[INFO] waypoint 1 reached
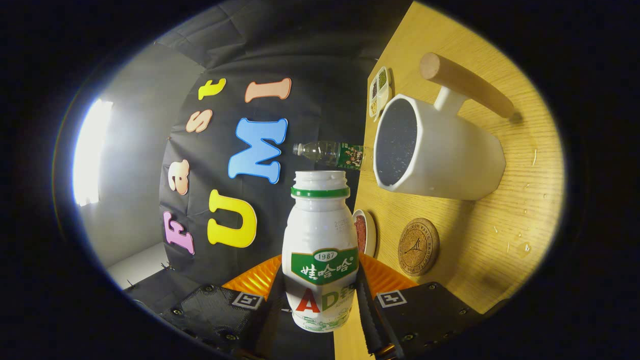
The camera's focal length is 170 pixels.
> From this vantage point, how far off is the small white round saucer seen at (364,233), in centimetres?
36.5 cm
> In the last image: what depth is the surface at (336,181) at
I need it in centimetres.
10.3 cm
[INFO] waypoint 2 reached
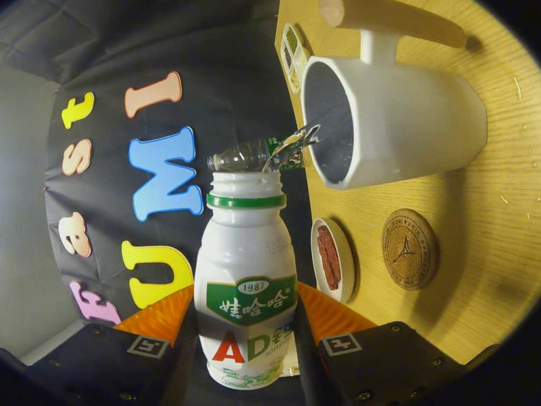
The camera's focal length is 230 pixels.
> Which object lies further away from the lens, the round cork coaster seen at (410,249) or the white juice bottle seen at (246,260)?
the round cork coaster
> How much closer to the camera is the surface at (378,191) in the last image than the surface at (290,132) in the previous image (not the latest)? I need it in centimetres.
52.3 cm
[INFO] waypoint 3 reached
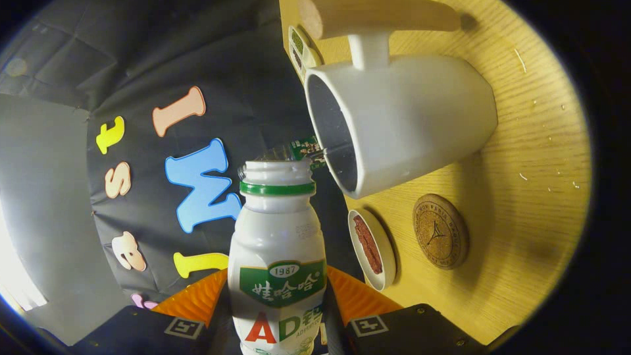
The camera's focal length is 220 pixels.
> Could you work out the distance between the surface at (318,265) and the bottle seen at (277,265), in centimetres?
2.4 cm
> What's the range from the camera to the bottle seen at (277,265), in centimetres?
9.1 cm
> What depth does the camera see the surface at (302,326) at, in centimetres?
9.9 cm
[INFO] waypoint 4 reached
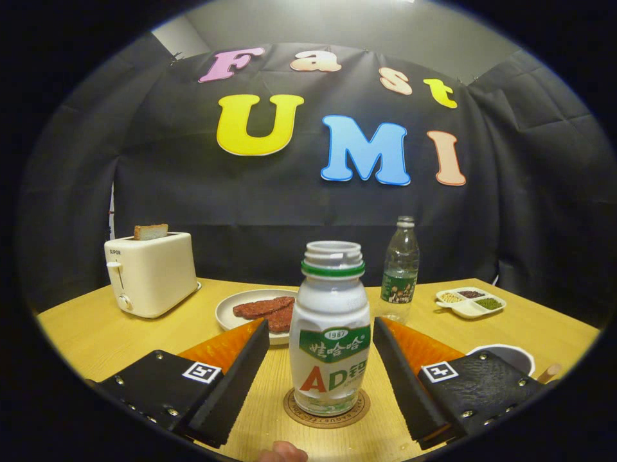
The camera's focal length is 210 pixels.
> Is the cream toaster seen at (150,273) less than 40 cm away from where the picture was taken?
yes
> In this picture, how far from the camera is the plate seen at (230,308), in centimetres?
35.1 cm
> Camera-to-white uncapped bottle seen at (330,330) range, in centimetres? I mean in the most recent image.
9.7 cm
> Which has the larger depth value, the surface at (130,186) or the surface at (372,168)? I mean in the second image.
the surface at (130,186)
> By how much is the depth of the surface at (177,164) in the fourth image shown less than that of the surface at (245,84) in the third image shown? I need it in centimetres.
14.7 cm
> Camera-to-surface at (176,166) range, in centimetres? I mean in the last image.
65.6 cm
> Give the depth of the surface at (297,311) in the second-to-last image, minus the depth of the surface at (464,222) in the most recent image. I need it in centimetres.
-67.2 cm
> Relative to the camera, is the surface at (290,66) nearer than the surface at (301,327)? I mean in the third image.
no
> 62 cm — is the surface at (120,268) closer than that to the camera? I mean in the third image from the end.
no
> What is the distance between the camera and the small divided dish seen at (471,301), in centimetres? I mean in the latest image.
33.9 cm
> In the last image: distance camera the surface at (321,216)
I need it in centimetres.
71.9 cm
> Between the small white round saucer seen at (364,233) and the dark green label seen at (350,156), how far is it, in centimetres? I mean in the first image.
20.9 cm
